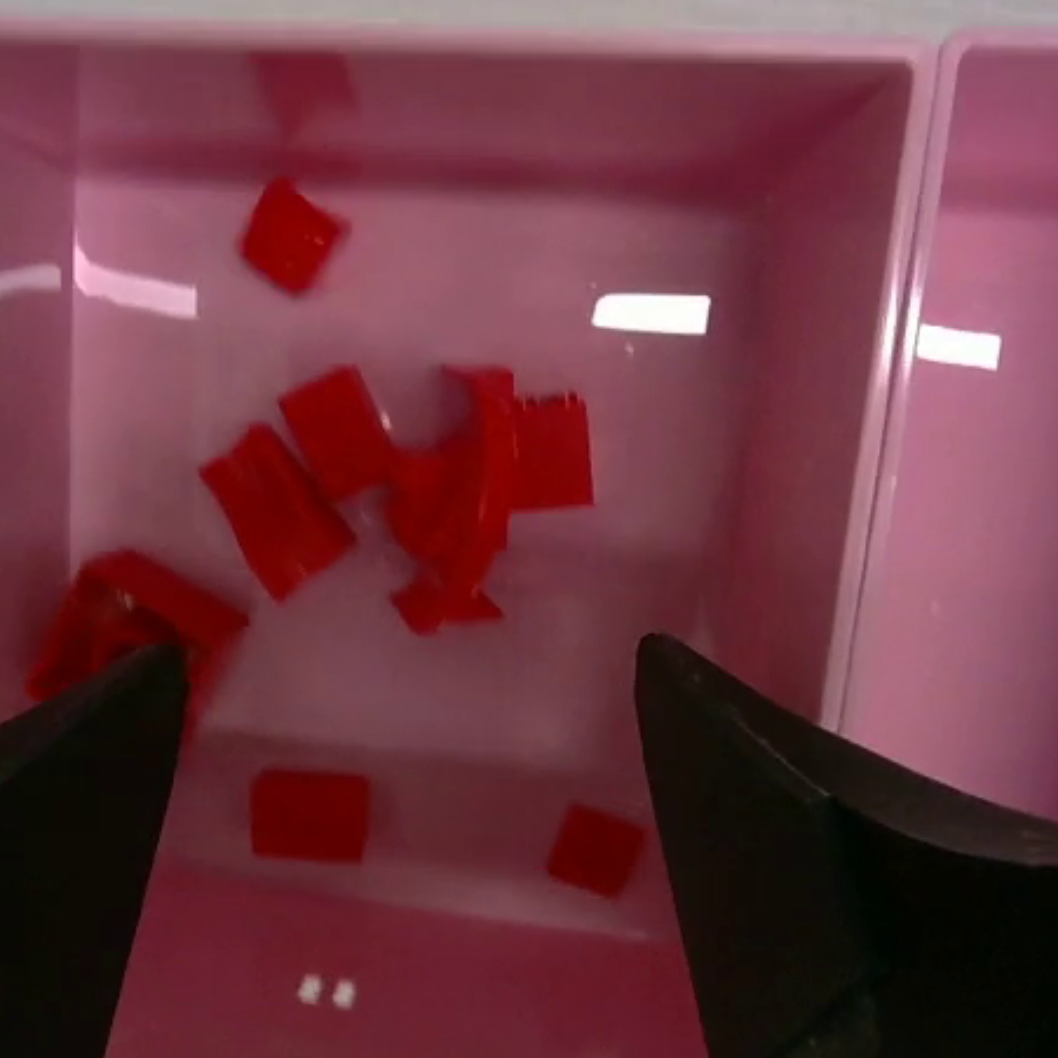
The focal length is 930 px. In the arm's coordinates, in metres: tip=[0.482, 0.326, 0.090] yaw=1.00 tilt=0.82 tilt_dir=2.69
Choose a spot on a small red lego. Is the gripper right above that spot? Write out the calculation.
Small red lego: pixel (287, 240)
Where the gripper would land: (428, 637)
Gap right in the image ≈ -0.030 m
Gap up in the image ≈ 0.077 m
Image right, in the arm's axes = (cos(yaw), sin(yaw)) = (cos(1.00), sin(1.00)) = (0.540, 0.841)
Image up, in the arm's axes = (-sin(yaw), cos(yaw)) = (-0.841, 0.540)
Move = gap right · image right + gap up · image up = -0.030 · (0.540, 0.841) + 0.077 · (-0.841, 0.540) = (-0.081, 0.016) m
Goal = tip + move = (0.482, 0.326) + (-0.081, 0.016) = (0.401, 0.342) m
Length of the move = √((-0.081)² + 0.016²) = 0.083 m
Lined up (within 0.02 m)? 0.083 ≥ 0.02, so no
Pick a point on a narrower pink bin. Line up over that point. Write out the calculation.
Narrower pink bin: pixel (43, 331)
Where the gripper would land: (428, 637)
Gap right in the image ≈ -0.080 m
Gap up in the image ≈ 0.059 m
Image right, in the arm's axes = (cos(yaw), sin(yaw)) = (cos(1.00), sin(1.00)) = (0.540, 0.841)
Image up, in the arm's axes = (-sin(yaw), cos(yaw)) = (-0.841, 0.540)
Move = gap right · image right + gap up · image up = -0.080 · (0.540, 0.841) + 0.059 · (-0.841, 0.540) = (-0.093, -0.035) m
Goal = tip + move = (0.482, 0.326) + (-0.093, -0.035) = (0.389, 0.291) m
Length of the move = √((-0.093)² + (-0.035)²) = 0.099 m
Lined up before the move (within 0.02 m)? 0.099 ≥ 0.02, so no
